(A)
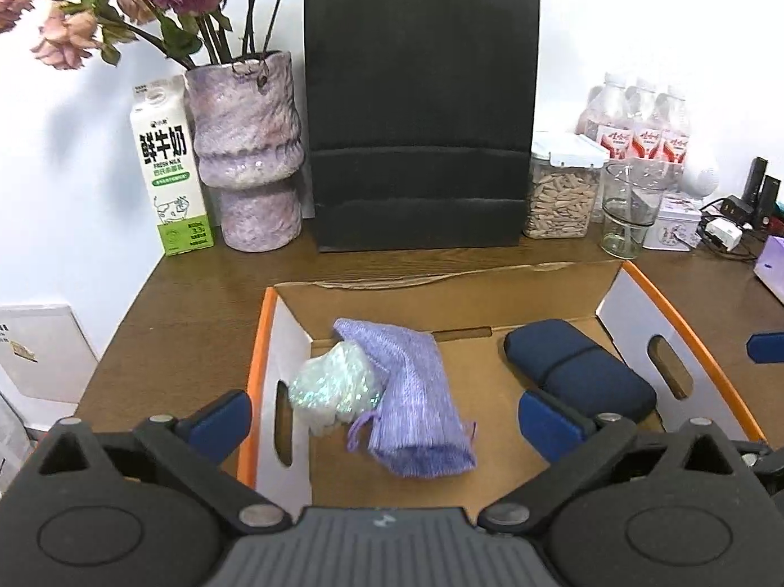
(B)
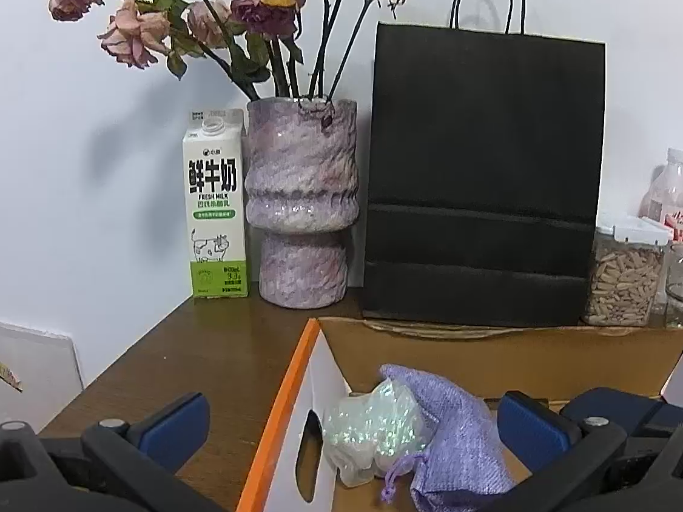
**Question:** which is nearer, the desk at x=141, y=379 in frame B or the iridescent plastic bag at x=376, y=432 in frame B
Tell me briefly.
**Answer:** The nearer one is the iridescent plastic bag.

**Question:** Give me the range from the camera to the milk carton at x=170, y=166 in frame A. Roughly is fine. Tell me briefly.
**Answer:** I'd estimate 46 cm.

